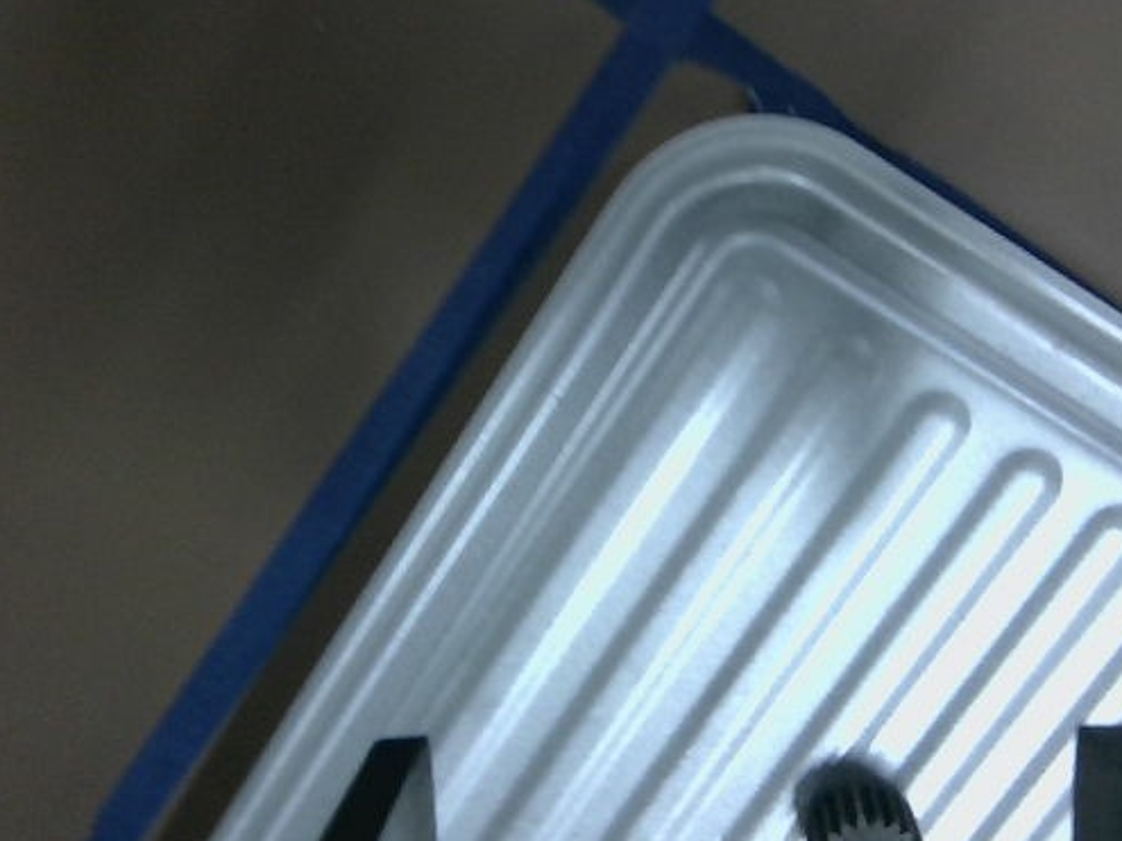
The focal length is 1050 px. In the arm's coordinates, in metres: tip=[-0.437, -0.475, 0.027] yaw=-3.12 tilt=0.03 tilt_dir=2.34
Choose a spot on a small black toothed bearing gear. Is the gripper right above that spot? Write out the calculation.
Small black toothed bearing gear: at (862, 839)
Where the gripper would land: (731, 674)
Gap right in the image ≈ 0.023 m
Gap up in the image ≈ -0.031 m
Image right, in the arm's axes = (cos(yaw), sin(yaw)) = (cos(-3.12), sin(-3.12)) = (-1.000, -0.022)
Image up, in the arm's axes = (-sin(yaw), cos(yaw)) = (0.022, -1.000)
Move = gap right × image right + gap up × image up = 0.023 × (-1.000, -0.022) + (-0.031) × (0.022, -1.000) = (-0.024, 0.030) m
Target = tip + move = (-0.437, -0.475) + (-0.024, 0.030) = (-0.461, -0.445) m
Length of the move = √((-0.024)² + 0.030²) = 0.038 m
Lined up (within 0.02 m)? 0.038 ≥ 0.02, so no
